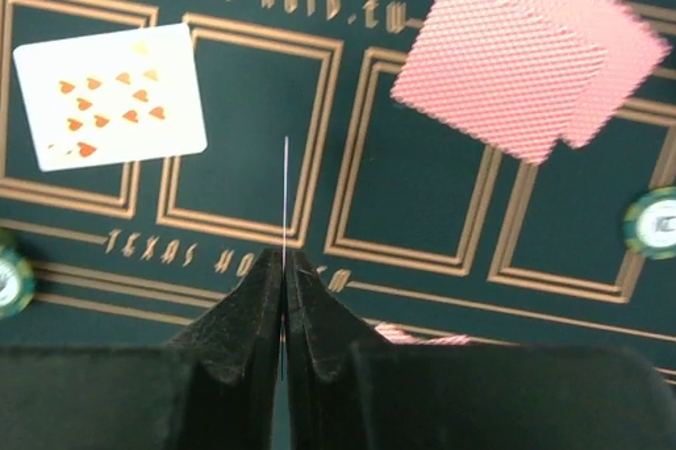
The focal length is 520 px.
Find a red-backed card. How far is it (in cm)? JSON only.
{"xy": [493, 71], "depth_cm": 25.6}
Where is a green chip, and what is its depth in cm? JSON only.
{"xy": [666, 223], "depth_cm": 27.0}
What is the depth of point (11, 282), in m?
0.266
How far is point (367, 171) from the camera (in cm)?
26.9
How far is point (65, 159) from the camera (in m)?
0.270
